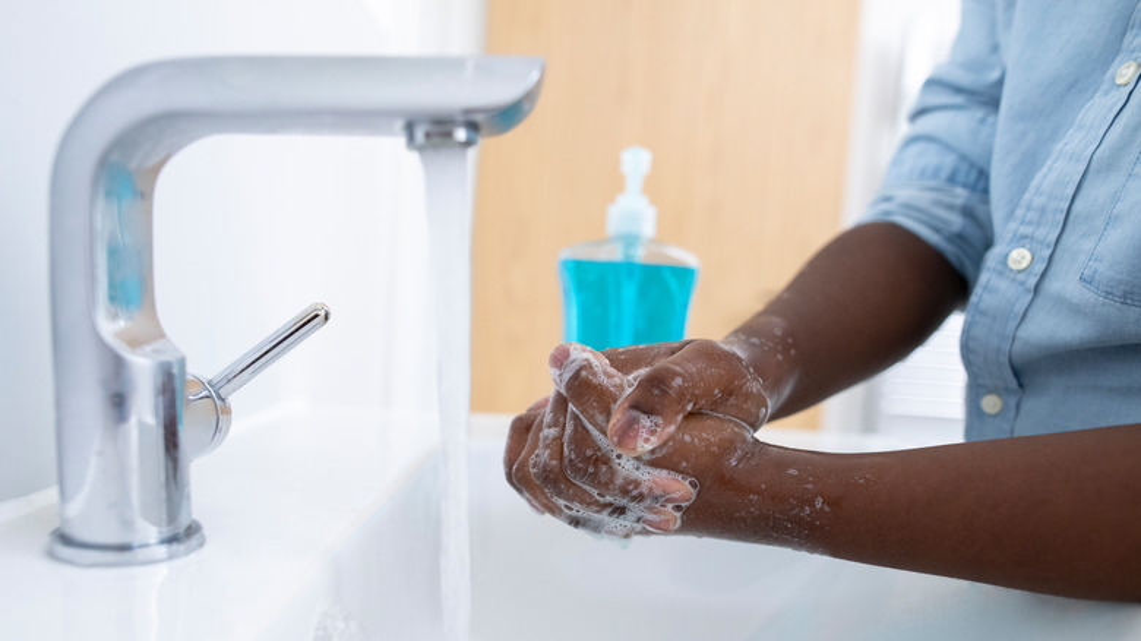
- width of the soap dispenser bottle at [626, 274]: 3 in
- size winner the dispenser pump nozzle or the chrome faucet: the chrome faucet
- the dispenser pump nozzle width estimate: 1 in
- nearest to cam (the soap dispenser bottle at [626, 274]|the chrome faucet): the chrome faucet
